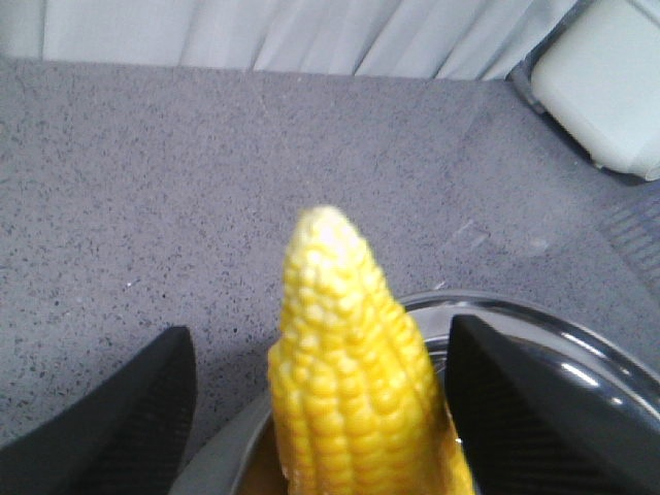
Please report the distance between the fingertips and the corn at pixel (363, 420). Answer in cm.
2.4 cm
